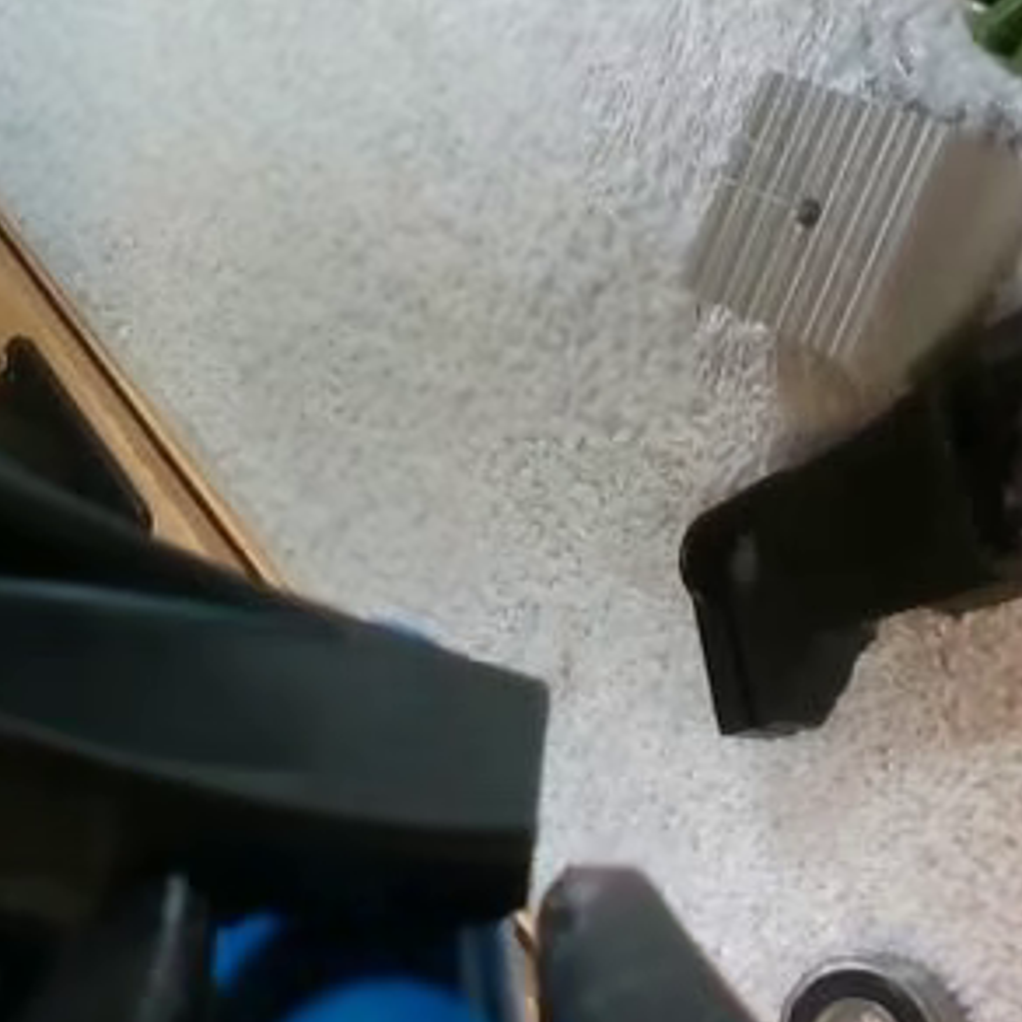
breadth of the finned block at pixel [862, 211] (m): 0.046
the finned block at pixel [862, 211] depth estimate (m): 0.337
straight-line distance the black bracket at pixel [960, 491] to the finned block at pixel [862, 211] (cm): 4.6
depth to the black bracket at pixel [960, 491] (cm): 33.3
